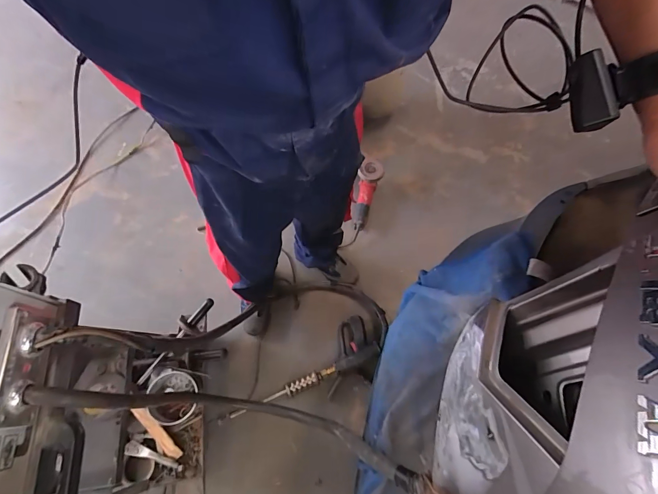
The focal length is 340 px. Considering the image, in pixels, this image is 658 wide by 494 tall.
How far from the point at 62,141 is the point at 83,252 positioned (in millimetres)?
698

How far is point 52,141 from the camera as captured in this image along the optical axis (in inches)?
64.48

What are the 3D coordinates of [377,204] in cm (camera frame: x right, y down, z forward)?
(20.9, -18.2, 148.1)

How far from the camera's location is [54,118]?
65.42 inches

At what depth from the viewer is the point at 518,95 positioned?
1.742 metres

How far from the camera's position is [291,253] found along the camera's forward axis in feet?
4.287

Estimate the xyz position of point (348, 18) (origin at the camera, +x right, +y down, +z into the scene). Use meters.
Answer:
(0.014, -0.164, 0.246)

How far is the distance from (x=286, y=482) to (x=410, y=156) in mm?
1352

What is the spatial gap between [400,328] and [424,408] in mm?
139

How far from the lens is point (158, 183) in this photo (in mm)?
1485

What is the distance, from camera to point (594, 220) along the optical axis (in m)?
0.524

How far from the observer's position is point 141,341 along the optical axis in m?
0.642

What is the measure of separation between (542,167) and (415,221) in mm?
648

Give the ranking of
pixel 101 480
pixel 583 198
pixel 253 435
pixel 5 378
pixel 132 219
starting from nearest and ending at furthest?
1. pixel 5 378
2. pixel 583 198
3. pixel 101 480
4. pixel 253 435
5. pixel 132 219

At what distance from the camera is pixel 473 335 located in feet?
1.615

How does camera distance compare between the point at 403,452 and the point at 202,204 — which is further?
the point at 202,204

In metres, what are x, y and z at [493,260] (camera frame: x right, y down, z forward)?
(0.249, 0.021, 0.521)

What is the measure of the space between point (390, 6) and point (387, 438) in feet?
1.770

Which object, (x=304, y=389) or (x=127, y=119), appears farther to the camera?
(x=127, y=119)

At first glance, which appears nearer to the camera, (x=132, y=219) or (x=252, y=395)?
(x=252, y=395)

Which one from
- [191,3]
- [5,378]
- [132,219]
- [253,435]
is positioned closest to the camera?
[191,3]

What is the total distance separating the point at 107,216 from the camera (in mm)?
1414

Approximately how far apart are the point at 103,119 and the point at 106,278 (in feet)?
2.490
